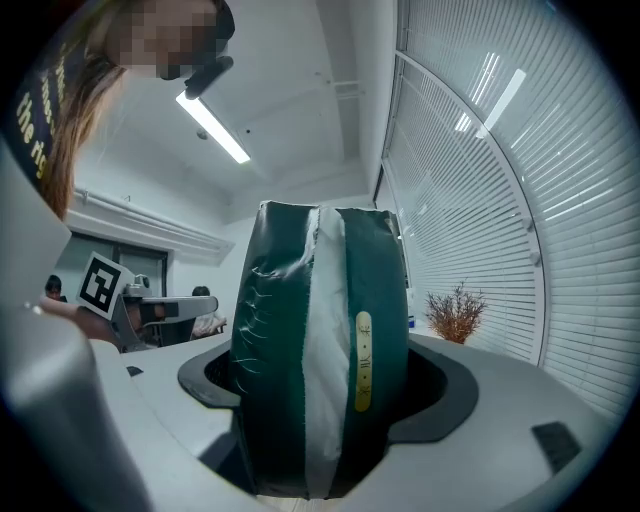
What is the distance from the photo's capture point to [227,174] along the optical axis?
267.2 cm

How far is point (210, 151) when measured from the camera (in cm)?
201.8

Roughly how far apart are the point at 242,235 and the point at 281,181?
55.88 inches

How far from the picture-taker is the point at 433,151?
65.4 centimetres

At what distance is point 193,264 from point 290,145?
9.369ft

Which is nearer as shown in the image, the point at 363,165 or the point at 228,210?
the point at 363,165

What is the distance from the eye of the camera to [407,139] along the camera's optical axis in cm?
89.5

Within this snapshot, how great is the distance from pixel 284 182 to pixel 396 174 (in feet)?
7.87

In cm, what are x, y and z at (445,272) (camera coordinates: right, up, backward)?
(73.9, -10.7, -75.0)

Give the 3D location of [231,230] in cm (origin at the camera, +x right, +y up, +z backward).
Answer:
(-199.5, 53.4, -303.8)

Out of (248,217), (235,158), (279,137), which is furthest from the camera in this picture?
(248,217)

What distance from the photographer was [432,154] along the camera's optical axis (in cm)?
67.3

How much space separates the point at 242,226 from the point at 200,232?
3.091 ft

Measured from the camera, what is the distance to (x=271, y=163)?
8.772ft

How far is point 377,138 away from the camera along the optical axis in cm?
144.2

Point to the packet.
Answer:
[320, 350]

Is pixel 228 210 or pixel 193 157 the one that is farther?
pixel 228 210

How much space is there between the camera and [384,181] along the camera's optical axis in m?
1.84
